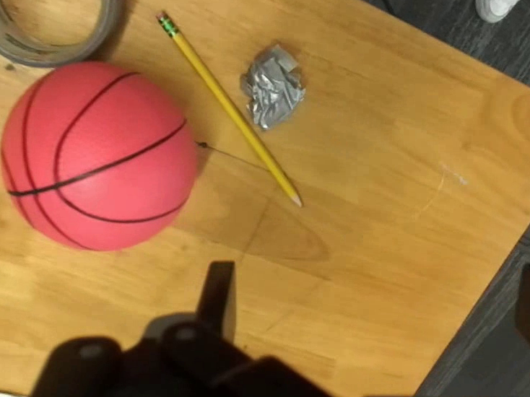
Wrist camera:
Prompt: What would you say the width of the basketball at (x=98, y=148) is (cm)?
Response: About 11.2 centimetres

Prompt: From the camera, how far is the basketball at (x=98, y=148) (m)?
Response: About 0.291 metres

